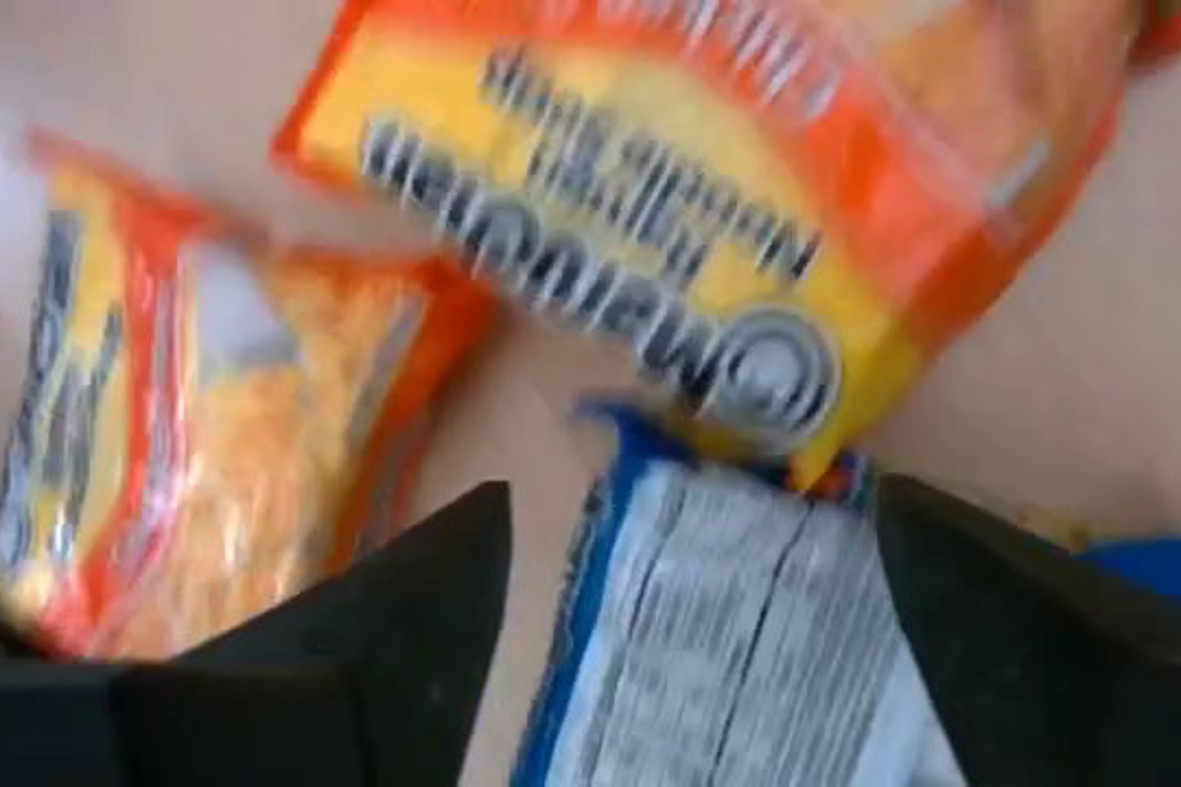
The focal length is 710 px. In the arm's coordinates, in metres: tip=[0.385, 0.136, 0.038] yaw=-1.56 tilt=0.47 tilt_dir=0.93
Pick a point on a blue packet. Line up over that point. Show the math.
Blue packet: pixel (731, 624)
Spot straight below the gripper: (719, 497)
Offset right in the picture ≈ 0.003 m
Offset up in the picture ≈ -0.021 m
Picture right, in the arm's axes = (cos(yaw), sin(yaw)) = (cos(-1.56), sin(-1.56)) = (0.011, -1.000)
Picture up, in the arm's axes = (-sin(yaw), cos(yaw)) = (1.000, 0.011)
Move = offset right × picture right + offset up × picture up = 0.003 × (0.011, -1.000) + (-0.021) × (1.000, 0.011) = (-0.021, -0.003) m
Goal = tip + move = (0.385, 0.136) + (-0.021, -0.003) = (0.364, 0.133) m
Distance to move = √((-0.021)² + (-0.003)²) = 0.021 m
Lined up before the move (within 0.02 m)? 0.021 ≥ 0.02, so no
